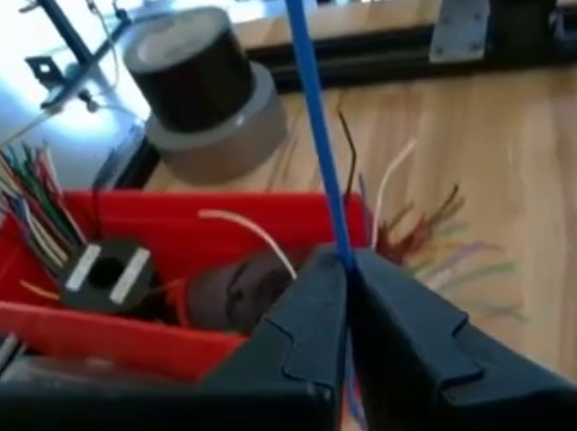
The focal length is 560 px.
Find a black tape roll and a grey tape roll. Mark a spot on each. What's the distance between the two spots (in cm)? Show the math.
Black tape roll: at (185, 60), depth ≈ 44.4 cm
Grey tape roll: at (208, 156), depth ≈ 48.5 cm
Offset across the image ≈ 7.6 cm
Depth offset = 48.5 - 44.4 = 4.1 cm
Distance = √(offset across the image² + depth offset²) = √(7.6² + 4.1²) = 8.6 cm
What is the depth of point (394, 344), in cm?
7.1
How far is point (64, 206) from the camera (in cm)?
39.6
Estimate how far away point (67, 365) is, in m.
0.366
